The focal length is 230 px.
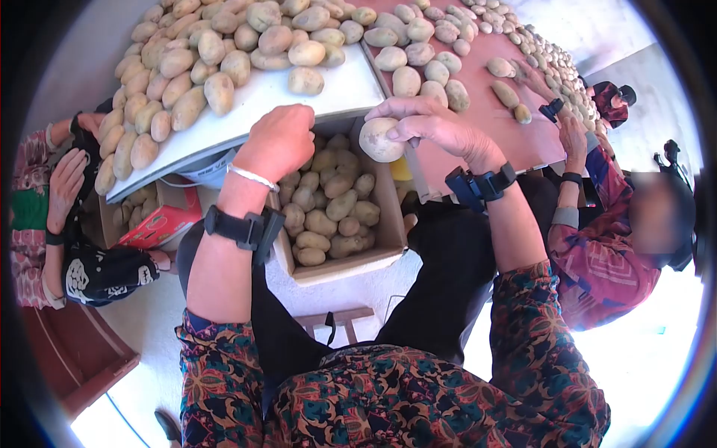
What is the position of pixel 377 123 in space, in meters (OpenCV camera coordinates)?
(0.023, -0.129, 0.265)

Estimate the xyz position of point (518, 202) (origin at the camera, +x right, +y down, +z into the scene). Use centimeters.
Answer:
(19.5, -2.9, 23.0)

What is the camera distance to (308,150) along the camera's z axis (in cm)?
23.8

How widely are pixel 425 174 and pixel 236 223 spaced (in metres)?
0.296

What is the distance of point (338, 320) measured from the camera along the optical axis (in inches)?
27.11

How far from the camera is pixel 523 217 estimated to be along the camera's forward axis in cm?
23.0

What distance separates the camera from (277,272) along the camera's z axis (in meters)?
0.686

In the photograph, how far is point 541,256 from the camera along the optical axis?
229 mm

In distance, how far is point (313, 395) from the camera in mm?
194

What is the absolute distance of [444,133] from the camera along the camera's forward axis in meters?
0.222

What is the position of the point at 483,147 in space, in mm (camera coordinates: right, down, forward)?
(143, -91, 226)

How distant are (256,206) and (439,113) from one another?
0.216 meters

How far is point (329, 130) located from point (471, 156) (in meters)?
0.536

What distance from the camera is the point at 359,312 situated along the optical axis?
710 mm

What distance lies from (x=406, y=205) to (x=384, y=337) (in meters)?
0.447

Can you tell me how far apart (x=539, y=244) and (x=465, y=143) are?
0.165 metres

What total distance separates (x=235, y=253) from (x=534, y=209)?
578 mm

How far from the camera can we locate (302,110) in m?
0.227

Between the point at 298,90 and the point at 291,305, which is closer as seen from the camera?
the point at 298,90
